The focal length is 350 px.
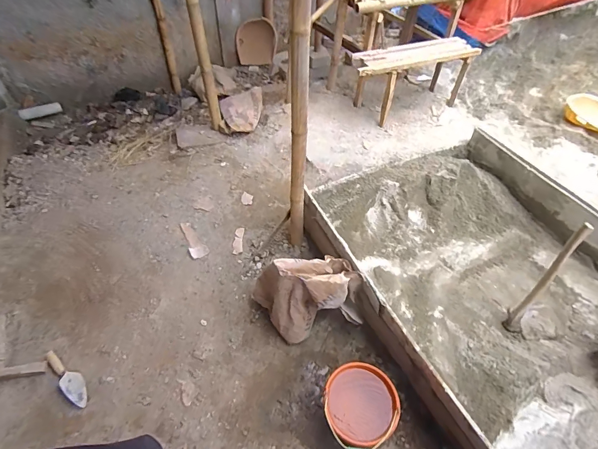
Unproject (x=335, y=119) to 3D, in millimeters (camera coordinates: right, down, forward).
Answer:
(268, -763, 2512)

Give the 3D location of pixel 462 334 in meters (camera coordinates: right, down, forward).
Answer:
(0.730, 0.493, 1.543)

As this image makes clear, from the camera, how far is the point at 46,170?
237.5 centimetres

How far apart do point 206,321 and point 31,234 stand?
126.9cm

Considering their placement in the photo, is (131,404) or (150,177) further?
(150,177)

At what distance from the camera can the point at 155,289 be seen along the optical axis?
178.3 cm

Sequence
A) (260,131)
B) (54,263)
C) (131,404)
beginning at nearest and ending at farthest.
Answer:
(131,404) → (54,263) → (260,131)

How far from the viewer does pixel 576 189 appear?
2218mm

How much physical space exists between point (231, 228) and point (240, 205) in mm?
177

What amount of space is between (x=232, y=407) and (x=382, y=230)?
1.14 meters

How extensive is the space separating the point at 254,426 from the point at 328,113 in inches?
80.90

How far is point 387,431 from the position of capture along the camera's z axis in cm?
122.0

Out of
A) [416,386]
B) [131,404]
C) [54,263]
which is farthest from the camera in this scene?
[54,263]

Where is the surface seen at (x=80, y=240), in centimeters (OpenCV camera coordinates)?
(-123.6, 8.9, 195.3)

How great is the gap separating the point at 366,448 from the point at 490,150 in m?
1.77

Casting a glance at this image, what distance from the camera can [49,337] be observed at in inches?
65.44

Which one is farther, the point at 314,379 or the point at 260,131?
the point at 260,131

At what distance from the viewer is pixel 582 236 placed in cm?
116.5

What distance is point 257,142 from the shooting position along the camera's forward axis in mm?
2461

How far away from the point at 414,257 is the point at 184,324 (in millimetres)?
1210

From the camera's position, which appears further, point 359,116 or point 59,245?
point 359,116

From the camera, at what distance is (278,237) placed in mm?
1887

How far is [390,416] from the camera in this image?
1.24m
